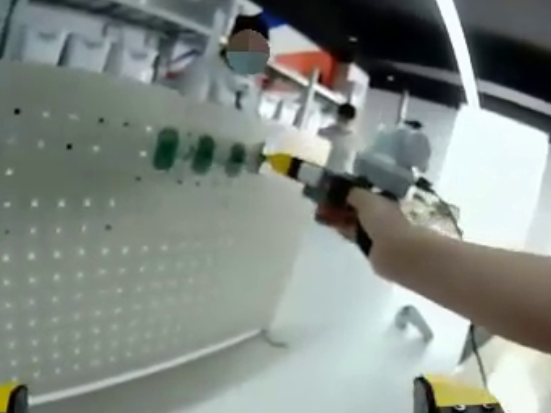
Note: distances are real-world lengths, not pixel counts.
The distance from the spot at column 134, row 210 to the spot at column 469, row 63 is 4.321 meters.
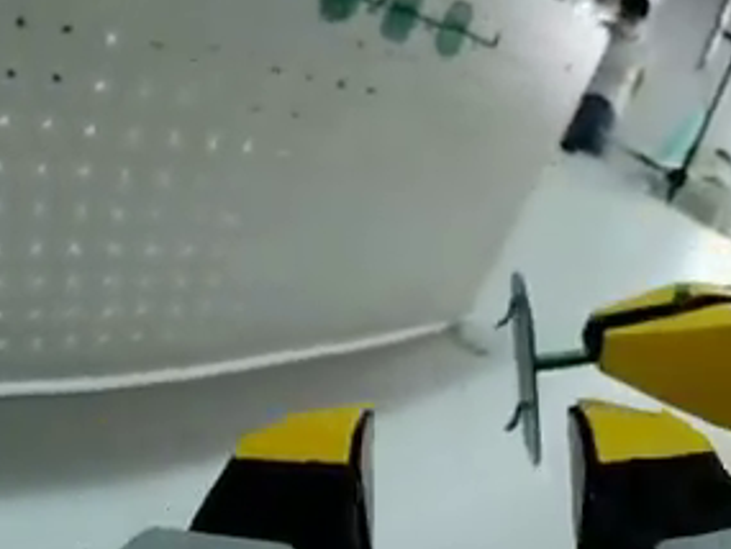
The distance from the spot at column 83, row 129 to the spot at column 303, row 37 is 0.141 meters.
